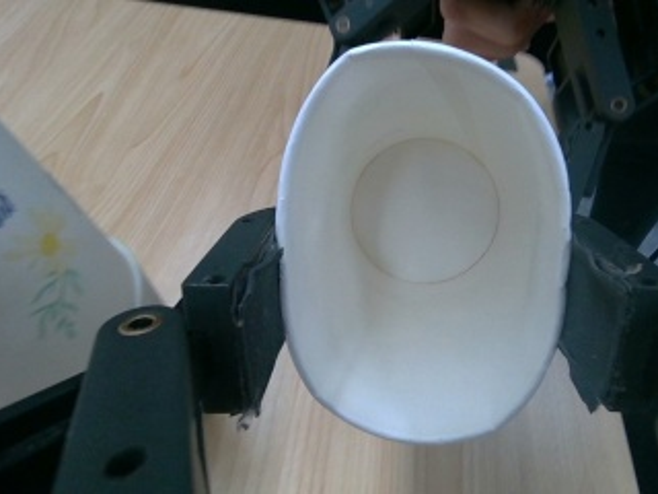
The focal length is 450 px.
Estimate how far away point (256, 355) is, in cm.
8.1
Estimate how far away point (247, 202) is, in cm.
31.0
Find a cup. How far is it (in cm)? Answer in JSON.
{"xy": [422, 206], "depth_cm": 13.0}
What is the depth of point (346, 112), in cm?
9.9
